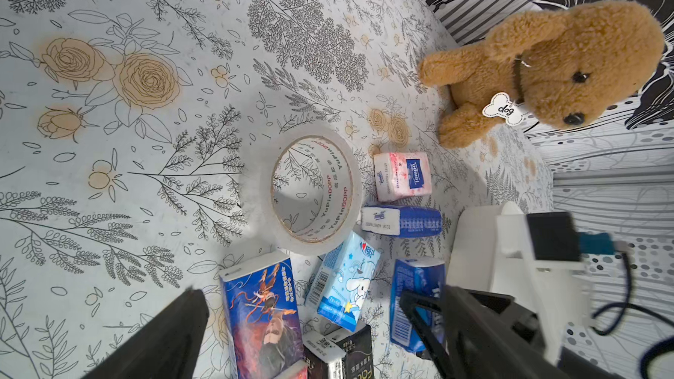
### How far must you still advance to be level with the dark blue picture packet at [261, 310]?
About 53 mm.

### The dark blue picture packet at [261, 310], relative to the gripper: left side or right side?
Left.

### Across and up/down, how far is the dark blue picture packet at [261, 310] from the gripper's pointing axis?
40 mm to the left; 87 mm down.

